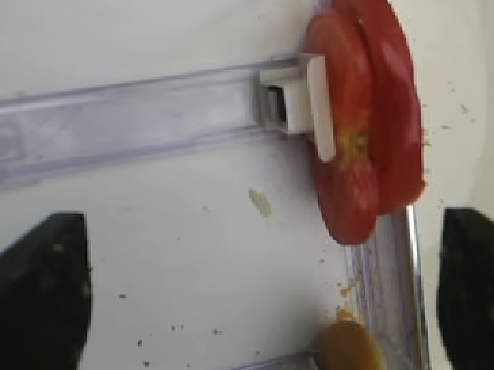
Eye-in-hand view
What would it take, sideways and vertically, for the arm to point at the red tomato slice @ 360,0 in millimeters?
37 millimetres right, 16 millimetres up

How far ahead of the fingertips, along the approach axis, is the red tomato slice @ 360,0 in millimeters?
142 millimetres

